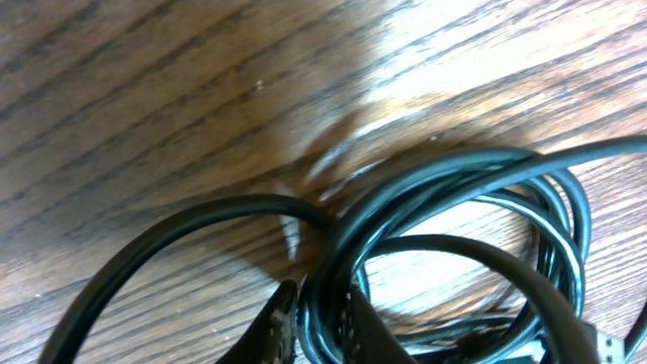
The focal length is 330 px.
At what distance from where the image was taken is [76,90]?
0.226 ft

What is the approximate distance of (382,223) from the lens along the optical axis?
8.8cm

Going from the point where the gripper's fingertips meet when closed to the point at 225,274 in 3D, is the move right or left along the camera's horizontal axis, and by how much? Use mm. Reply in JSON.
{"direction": "left", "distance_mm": 28}

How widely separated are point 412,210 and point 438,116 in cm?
2.6

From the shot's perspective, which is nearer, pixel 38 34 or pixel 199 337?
pixel 38 34

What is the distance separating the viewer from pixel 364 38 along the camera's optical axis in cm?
7.3

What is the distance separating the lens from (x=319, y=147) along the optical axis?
0.274 feet

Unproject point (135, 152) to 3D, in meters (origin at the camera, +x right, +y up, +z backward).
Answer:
(-0.044, 0.007, -0.077)

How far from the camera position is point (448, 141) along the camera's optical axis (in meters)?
0.089

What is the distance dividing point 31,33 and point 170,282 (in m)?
0.067

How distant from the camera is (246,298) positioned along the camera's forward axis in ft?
0.338

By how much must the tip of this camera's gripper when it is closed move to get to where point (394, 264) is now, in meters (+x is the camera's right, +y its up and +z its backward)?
(0.024, 0.007, -0.011)

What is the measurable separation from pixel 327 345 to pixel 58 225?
8.1cm

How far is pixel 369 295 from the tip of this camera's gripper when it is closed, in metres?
0.020

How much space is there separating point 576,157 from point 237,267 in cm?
10.0

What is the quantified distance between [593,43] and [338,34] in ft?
0.217

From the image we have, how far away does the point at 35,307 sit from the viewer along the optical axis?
0.092 metres

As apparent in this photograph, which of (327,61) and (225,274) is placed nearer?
(327,61)

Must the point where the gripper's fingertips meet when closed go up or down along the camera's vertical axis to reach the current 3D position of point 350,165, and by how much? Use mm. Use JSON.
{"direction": "up", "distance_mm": 38}

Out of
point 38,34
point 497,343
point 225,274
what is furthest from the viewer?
point 497,343

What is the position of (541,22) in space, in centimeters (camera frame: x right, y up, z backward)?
(5.2, 3.8, -7.8)

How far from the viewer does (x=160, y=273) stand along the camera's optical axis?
0.093m

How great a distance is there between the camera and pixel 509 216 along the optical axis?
105 millimetres

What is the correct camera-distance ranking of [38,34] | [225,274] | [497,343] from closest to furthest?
[38,34] → [225,274] → [497,343]

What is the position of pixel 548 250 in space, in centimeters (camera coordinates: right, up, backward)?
(7.4, -2.2, -10.8)
